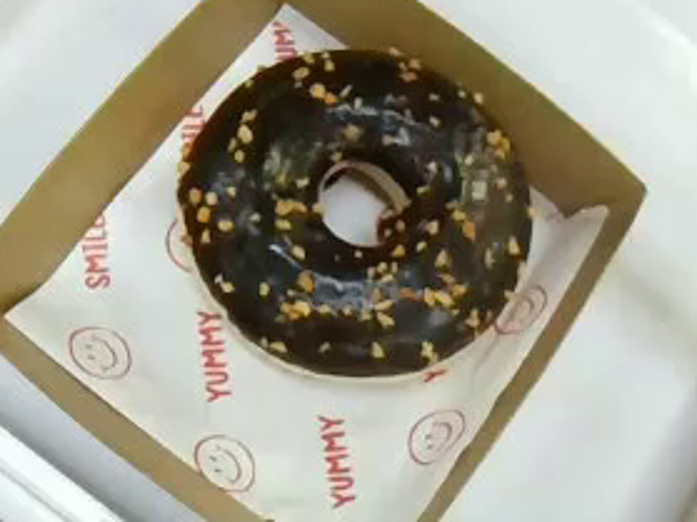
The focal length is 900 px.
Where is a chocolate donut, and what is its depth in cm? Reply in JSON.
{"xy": [390, 308], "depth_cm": 21.6}
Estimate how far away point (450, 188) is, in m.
0.224
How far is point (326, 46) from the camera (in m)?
0.263
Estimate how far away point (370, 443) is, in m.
0.247
